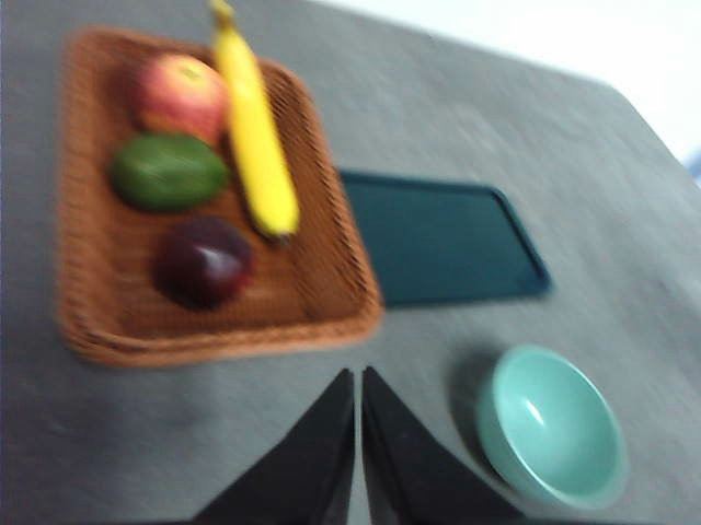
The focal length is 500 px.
### camera frame: the location of the green fruit at pixel <168, 171> relative to the plum at pixel <205, 264>, as left/right, up/down, forward/back distances?
1. left: 37 mm, up: 64 mm and forward: 37 mm
2. right: 37 mm, up: 64 mm and forward: 37 mm
3. right: 37 mm, down: 64 mm and forward: 37 mm
4. left: 37 mm, down: 64 mm and forward: 37 mm
1.

### I need the apple at the brown wicker basket at pixel <330, 289>. Do I move it left or right in the picture?
1. left
2. right
2.

### On the screen, which way vertically is the brown wicker basket at pixel <330, 289> from the apple? Up or down?
1. down
2. up
1.

### Relative to the photo, should the banana be pushed down or up so it arrives at the brown wicker basket at pixel <330, 289>?
1. up
2. down
2.

### In terms of width, is the green fruit at pixel <168, 171> smaller than 30 mm?
1. No
2. Yes
1.

